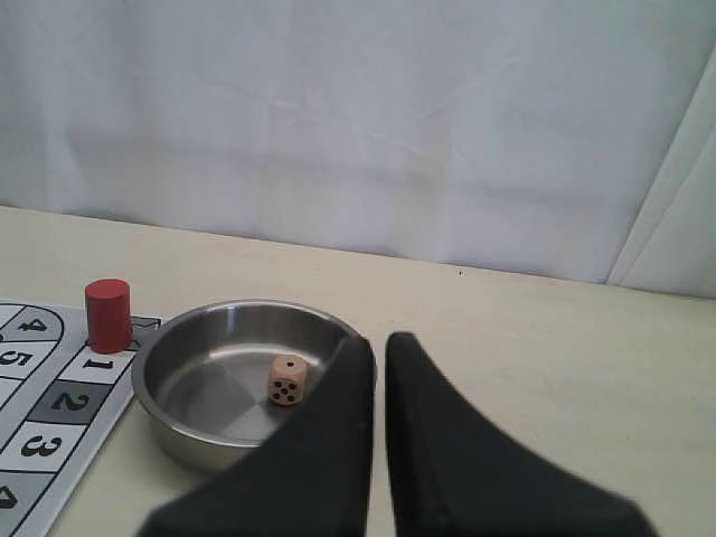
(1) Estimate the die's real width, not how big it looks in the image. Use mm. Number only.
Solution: 29
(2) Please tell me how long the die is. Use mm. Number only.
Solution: 40
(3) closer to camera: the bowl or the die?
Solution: bowl
